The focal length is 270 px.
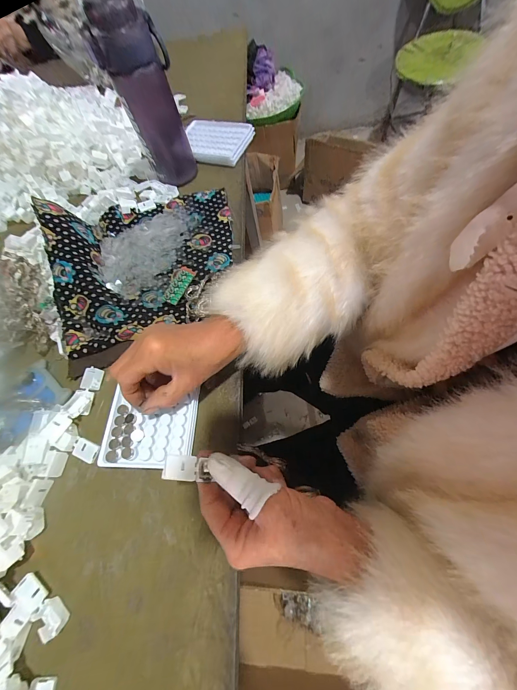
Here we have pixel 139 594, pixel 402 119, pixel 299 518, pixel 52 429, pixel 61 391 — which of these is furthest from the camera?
pixel 402 119

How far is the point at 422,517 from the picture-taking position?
19.2 cm

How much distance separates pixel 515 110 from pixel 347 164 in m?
1.251

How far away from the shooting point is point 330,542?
194 millimetres

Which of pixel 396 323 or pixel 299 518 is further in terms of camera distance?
pixel 396 323

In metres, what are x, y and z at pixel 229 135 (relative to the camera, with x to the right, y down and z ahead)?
(-0.051, -0.381, 0.497)

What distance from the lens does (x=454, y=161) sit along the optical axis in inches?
6.64

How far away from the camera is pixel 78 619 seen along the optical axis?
0.245m

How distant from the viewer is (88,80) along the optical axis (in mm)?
702

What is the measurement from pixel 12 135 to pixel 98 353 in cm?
47.3

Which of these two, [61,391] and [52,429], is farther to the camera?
[61,391]

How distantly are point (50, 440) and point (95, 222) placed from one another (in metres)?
0.348

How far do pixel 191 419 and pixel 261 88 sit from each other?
1534 millimetres

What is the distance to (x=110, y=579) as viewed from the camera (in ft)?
0.834

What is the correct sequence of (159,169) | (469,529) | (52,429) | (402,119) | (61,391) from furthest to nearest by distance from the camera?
(402,119) > (159,169) > (61,391) > (52,429) > (469,529)

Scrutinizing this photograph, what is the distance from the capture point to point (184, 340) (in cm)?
25.3

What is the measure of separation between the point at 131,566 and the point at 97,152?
64.8cm

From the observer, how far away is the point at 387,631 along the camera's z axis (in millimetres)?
168

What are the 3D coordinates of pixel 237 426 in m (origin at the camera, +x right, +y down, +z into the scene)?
(-0.022, 0.089, 0.298)

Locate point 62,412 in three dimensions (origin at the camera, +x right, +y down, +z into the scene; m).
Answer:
(-0.222, 0.077, 0.316)

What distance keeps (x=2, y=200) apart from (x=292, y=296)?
0.578m

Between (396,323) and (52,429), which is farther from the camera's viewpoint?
(52,429)

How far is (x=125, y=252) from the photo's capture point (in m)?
0.416
